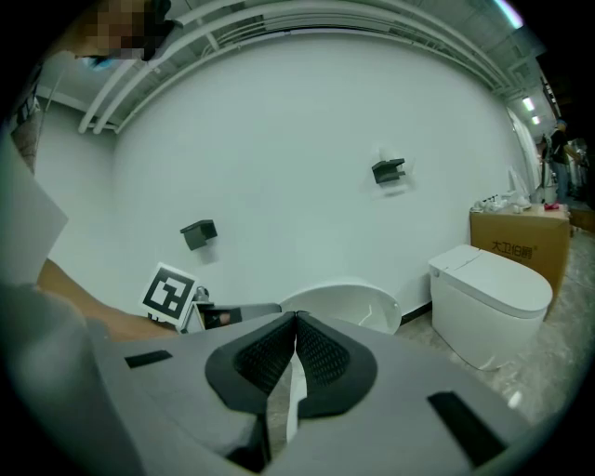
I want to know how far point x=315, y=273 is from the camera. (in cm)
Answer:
75.8 centimeters
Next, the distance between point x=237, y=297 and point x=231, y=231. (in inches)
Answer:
15.9 inches
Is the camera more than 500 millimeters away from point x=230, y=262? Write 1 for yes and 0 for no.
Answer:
1
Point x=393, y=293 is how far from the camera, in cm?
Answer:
76.2 centimeters
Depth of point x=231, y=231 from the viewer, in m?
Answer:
0.742 meters
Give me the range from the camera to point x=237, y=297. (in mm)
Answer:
795 millimeters
